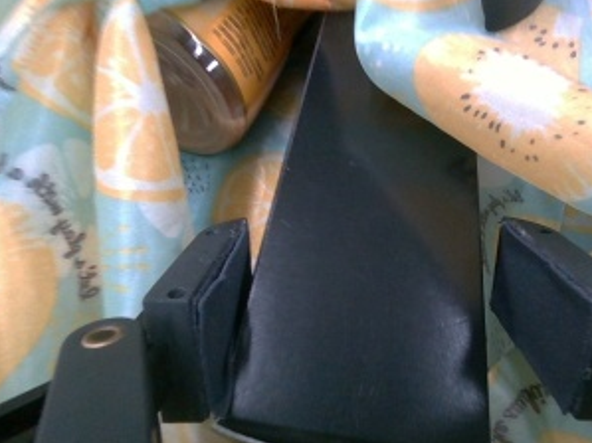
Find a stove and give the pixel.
Stove not found

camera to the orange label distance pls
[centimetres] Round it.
15

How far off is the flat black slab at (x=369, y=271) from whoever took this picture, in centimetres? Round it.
8

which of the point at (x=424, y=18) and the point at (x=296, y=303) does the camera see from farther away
point at (x=424, y=18)

